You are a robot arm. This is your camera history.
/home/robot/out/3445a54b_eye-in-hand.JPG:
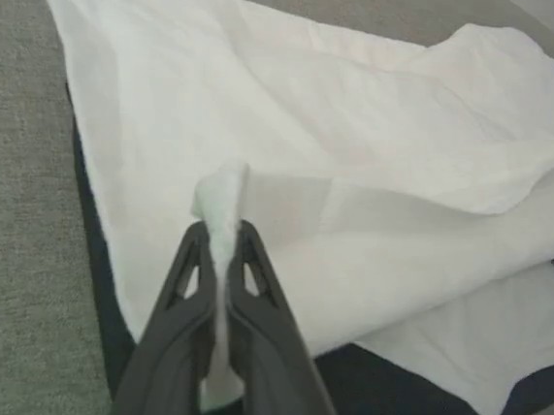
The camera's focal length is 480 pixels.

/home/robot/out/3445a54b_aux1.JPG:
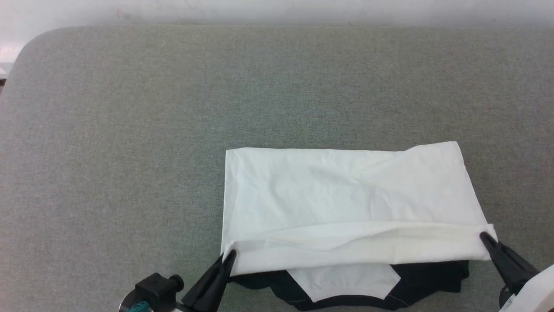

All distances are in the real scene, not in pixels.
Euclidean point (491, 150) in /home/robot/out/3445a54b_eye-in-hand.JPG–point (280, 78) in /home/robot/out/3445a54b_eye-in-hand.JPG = 4.0in.
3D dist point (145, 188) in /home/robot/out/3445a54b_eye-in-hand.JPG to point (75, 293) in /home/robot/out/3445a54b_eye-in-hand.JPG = 1.6in.
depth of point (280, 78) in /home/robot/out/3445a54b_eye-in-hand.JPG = 8.3in.
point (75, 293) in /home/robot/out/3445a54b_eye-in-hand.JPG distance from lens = 6.0in.
